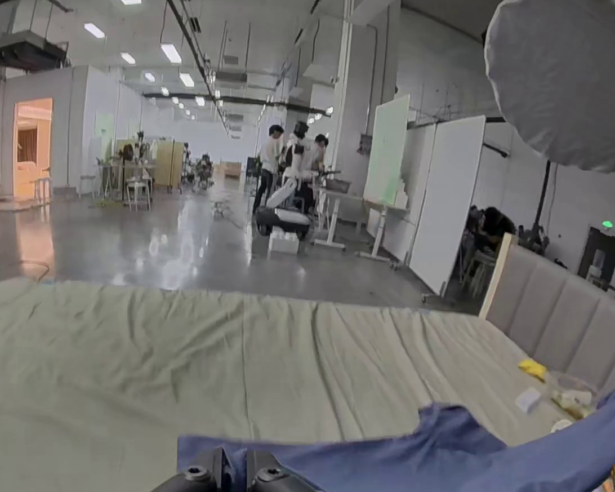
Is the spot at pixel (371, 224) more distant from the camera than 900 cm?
nope
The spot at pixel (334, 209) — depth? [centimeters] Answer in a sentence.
The spot at pixel (334, 209) lies at roughly 434.4 cm from the camera.
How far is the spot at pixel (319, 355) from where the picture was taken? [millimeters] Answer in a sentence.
The camera is separated from the spot at pixel (319, 355) by 763 mm.
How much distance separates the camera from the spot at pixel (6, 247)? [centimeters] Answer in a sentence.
The spot at pixel (6, 247) has a depth from the camera of 251.5 cm.
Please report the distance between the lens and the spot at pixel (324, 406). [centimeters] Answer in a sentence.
Measured from the camera, the spot at pixel (324, 406) is 57.9 cm away.
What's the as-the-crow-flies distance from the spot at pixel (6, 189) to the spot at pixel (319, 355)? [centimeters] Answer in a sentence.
The actual distance between the spot at pixel (6, 189) and the spot at pixel (319, 355) is close to 769.2 cm.
